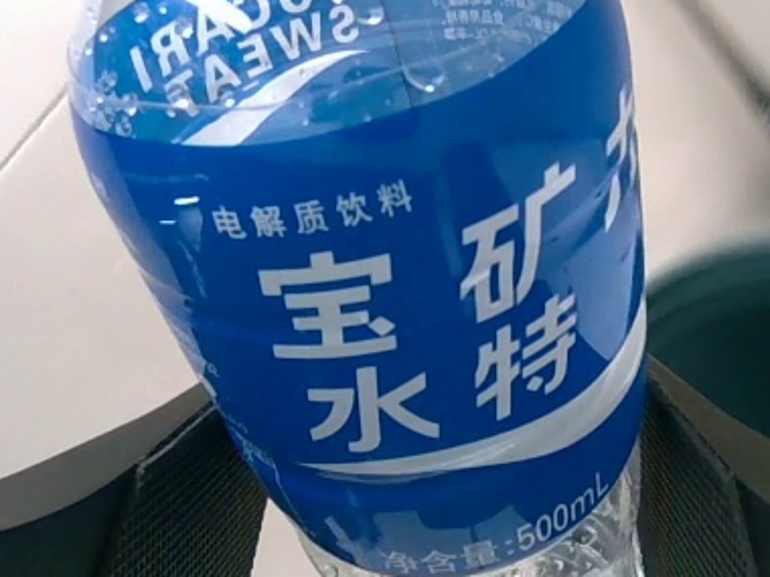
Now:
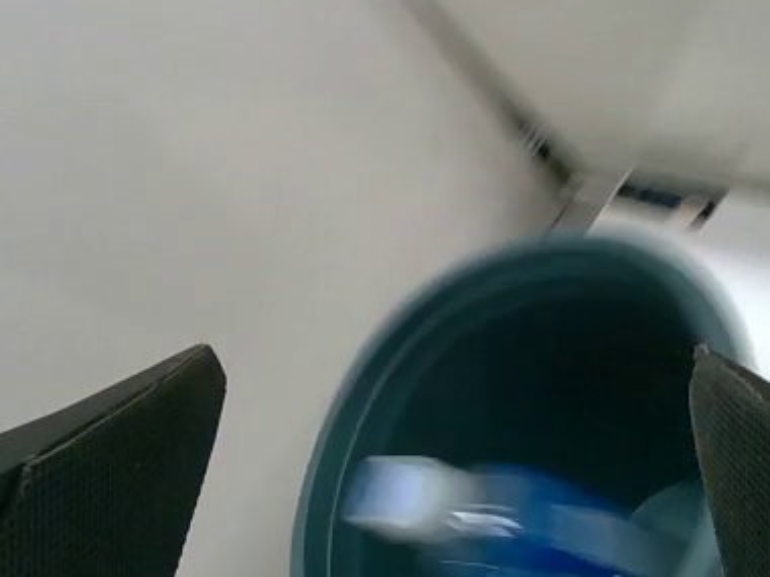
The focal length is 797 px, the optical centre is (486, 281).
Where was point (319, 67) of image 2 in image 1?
hidden
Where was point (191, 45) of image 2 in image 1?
hidden
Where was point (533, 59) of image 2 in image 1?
out of view
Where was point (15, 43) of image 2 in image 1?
hidden
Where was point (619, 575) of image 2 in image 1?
out of view
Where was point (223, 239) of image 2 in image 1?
hidden
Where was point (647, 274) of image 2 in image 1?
out of view
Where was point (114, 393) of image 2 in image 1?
on the gripper
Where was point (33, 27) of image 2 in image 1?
hidden
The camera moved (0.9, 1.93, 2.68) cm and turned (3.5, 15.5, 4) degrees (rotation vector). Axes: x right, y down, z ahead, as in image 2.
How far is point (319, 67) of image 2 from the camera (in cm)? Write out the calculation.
In image 1: hidden, so can't triangulate
Depth ≈ 64.2 cm
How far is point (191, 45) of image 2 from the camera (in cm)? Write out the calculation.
In image 1: hidden, so can't triangulate
Depth ≈ 57.4 cm
